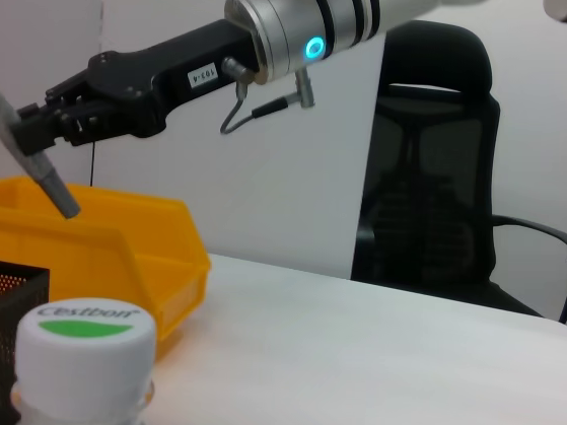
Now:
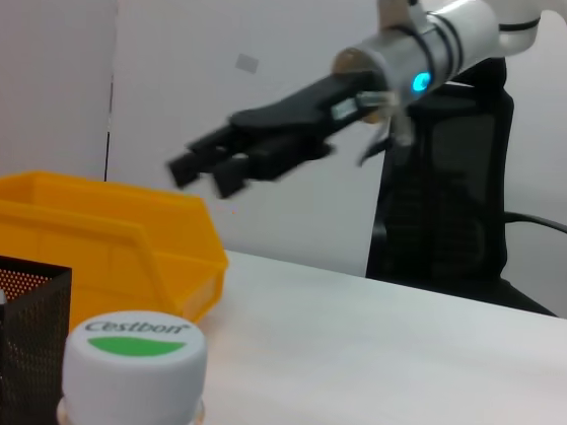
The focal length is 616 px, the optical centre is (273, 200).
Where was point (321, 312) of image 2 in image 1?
[304, 314]
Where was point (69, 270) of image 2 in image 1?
[47, 271]
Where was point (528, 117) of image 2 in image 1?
[516, 121]
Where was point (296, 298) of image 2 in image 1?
[280, 300]
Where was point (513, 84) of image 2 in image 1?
[500, 89]
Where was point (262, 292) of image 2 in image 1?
[246, 295]
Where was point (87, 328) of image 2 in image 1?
[39, 312]
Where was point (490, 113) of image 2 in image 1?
[477, 117]
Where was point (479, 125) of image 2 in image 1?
[466, 129]
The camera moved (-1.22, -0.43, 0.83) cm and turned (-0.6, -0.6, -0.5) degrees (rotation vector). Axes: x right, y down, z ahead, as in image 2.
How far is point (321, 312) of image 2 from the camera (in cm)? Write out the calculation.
In image 1: (304, 314)
Lens distortion: small
Corrected for the turn = (304, 314) rotated by (0.6, 0.6, 0.5) degrees = (309, 308)
Parallax in x = 309 - 321 = -12 px
Pixels from centre = 309 - 273 = 36 px
Depth = (focal length · move right - pixels from centre · move ahead) / parallax = (616 · (-1.22) - 36 · 0.83) / (-12) = (-751.52 - 29.88) / (-12) = -781.4 / (-12) = 65.1 cm
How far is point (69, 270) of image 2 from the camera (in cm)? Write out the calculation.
In image 1: (47, 271)
Lens distortion: small
Corrected for the turn = (47, 271) rotated by (0.6, 0.6, 0.5) degrees = (54, 262)
Parallax in x = 54 - 69 = -15 px
Pixels from centre = 54 - 273 = -219 px
Depth = (focal length · move right - pixels from centre · move ahead) / parallax = (616 · (-1.22) - (-219) · 0.83) / (-15) = (-751.52 - (-181.77)) / (-15) = -569.75 / (-15) = 38.0 cm
